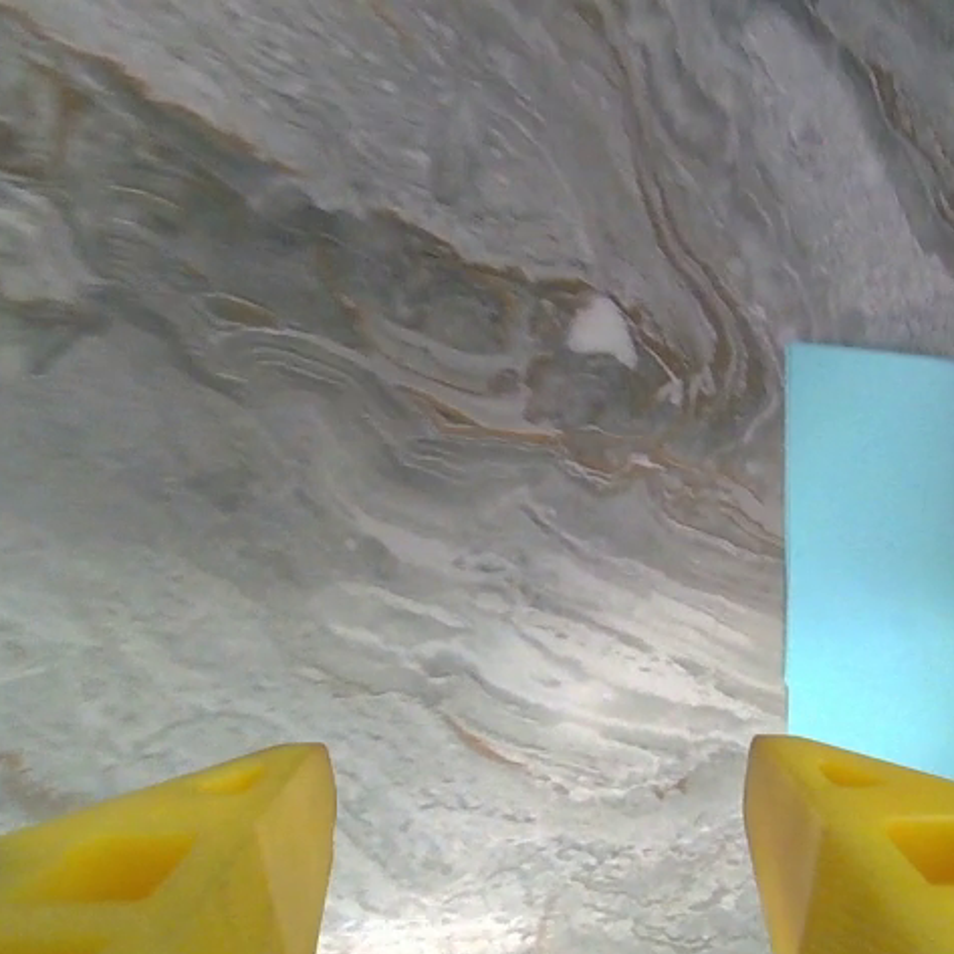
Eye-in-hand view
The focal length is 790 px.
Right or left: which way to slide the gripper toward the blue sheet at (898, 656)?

right

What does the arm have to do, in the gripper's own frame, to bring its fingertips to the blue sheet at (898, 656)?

right 12.0 cm, then down 9.0 cm, then forward 14.1 cm

